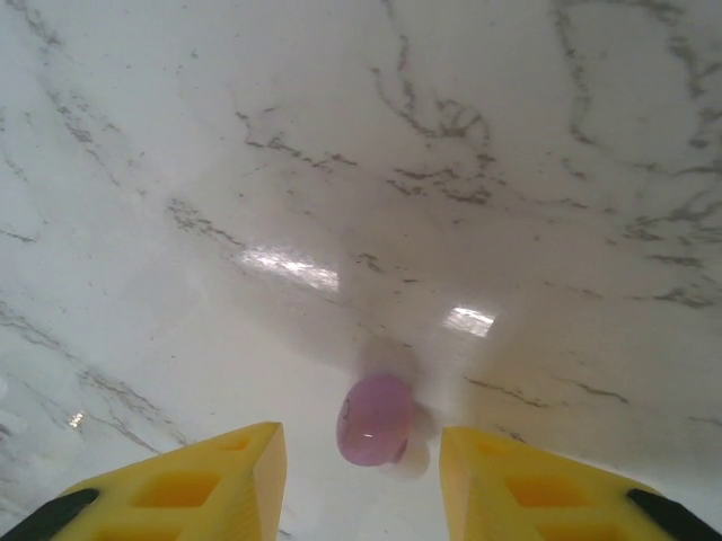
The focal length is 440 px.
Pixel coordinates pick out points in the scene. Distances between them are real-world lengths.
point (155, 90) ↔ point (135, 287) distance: 53 millimetres
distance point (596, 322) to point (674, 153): 30 millimetres
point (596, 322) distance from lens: 76 millimetres
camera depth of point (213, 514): 57 millimetres
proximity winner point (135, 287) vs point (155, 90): point (155, 90)
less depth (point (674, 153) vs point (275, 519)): point (674, 153)
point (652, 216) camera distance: 66 millimetres
